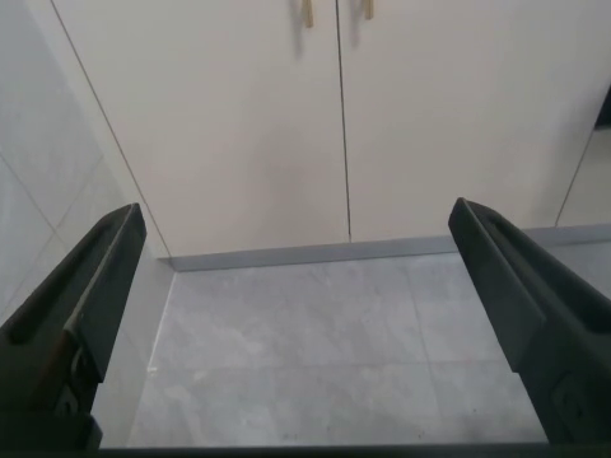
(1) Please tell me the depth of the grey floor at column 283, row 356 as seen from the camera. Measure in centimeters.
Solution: ~86.2 cm
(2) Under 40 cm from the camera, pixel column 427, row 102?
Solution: no
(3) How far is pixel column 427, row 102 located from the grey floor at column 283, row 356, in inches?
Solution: ~21.9 in
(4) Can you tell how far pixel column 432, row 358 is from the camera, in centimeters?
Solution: ~83.5 cm
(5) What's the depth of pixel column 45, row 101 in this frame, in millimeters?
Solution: ~588 mm
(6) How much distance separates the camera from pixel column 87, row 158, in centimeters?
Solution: ~69.2 cm
